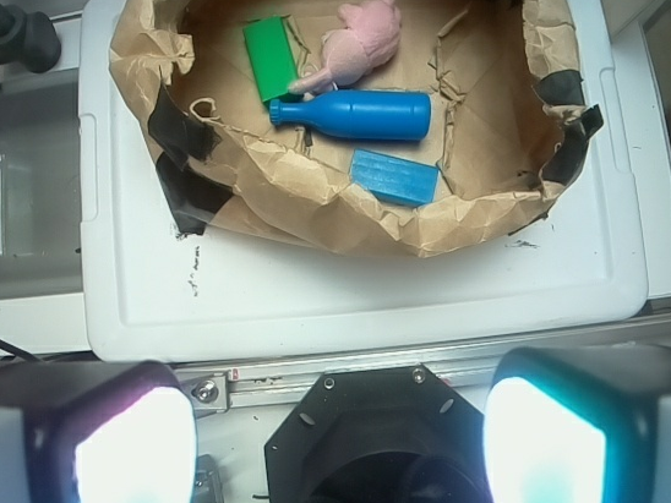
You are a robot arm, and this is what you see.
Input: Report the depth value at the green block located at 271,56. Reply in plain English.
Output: Measured from the camera, the green block located at 271,56 is 29.4 cm away.
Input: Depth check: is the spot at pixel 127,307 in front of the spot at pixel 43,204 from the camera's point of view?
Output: yep
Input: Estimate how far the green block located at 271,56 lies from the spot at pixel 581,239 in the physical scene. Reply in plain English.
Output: Straight-line distance, the spot at pixel 581,239 to the green block located at 271,56: 26.7 cm.
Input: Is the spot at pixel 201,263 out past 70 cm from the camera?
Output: nope
